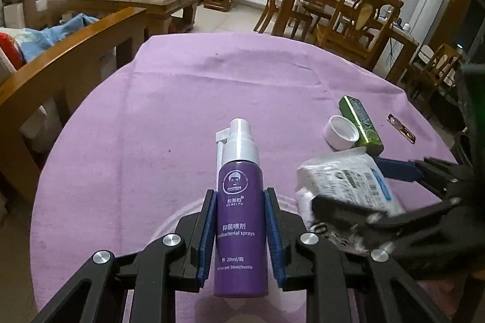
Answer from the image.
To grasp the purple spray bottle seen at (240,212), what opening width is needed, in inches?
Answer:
The purple spray bottle seen at (240,212): about 0.9 in.
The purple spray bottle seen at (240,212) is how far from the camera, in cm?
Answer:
The camera is 10.0 cm from the purple spray bottle seen at (240,212).
